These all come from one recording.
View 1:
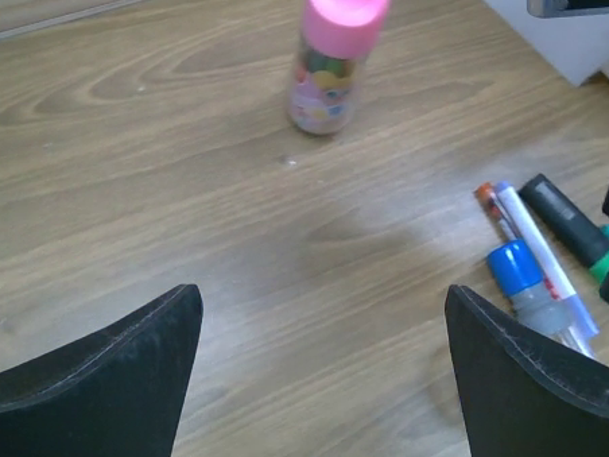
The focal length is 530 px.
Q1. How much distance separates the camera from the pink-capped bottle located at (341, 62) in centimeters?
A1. 28.6 centimeters.

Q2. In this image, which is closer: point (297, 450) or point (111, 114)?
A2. Point (297, 450).

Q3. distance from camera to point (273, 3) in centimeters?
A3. 39.9 centimeters.

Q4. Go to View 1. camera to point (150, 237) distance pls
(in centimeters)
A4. 33.9 centimeters.

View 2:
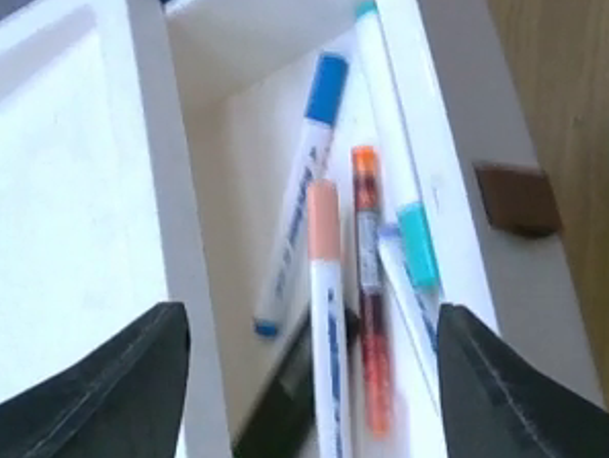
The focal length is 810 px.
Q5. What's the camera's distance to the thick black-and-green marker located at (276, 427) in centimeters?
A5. 31.4 centimeters.

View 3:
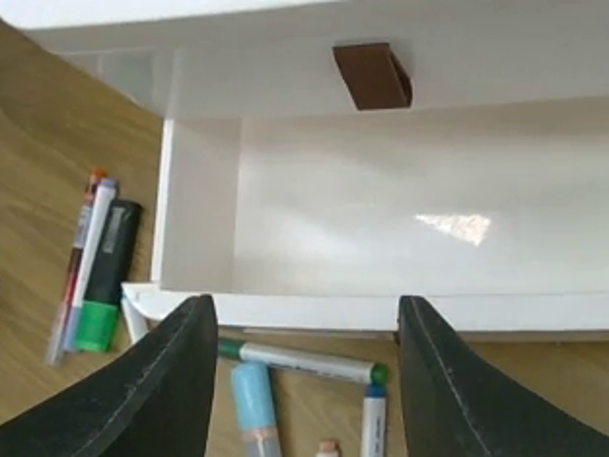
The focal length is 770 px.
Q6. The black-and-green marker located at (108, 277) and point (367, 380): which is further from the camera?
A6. The black-and-green marker located at (108, 277).

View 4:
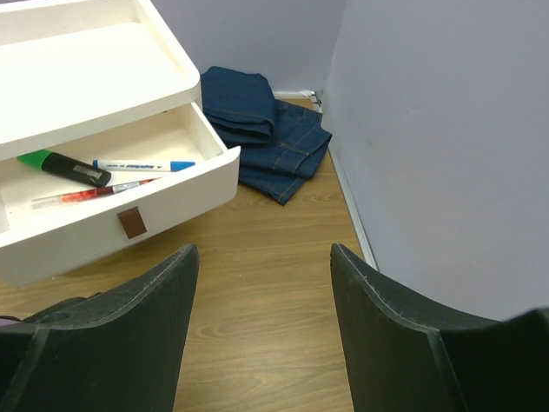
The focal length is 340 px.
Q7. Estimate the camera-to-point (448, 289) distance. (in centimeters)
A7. 45.6 centimeters.

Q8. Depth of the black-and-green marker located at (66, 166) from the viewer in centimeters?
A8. 39.8 centimeters.

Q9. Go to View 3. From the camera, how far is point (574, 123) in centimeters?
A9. 35.5 centimeters.

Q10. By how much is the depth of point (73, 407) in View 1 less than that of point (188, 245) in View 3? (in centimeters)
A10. 28.5 centimeters.

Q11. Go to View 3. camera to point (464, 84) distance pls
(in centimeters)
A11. 28.6 centimeters.

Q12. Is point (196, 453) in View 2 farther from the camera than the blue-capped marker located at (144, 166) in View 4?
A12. Nope.

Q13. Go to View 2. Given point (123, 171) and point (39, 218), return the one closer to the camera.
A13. Point (123, 171).

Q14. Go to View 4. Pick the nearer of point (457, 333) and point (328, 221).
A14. Point (457, 333).

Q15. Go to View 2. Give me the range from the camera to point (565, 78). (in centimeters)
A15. 45.3 centimeters.

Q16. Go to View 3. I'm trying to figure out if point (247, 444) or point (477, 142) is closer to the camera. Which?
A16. Point (477, 142).

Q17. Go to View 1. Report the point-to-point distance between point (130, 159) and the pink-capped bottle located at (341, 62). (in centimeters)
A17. 15.5 centimeters.

